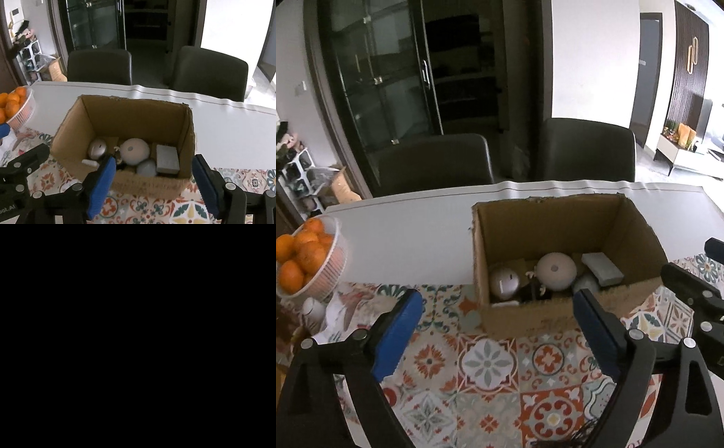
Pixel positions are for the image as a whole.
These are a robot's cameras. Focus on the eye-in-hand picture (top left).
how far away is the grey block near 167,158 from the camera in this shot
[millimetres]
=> Approx. 310 mm.
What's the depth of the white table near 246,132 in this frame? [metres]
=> Approx. 0.386 m.
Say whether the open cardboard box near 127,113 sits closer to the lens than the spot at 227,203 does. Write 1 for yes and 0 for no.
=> 0
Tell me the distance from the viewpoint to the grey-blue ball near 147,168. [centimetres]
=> Approx. 29.9 cm.
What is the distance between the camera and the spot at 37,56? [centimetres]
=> Approx. 145.7 cm.
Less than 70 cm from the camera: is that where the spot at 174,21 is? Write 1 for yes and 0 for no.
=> 0
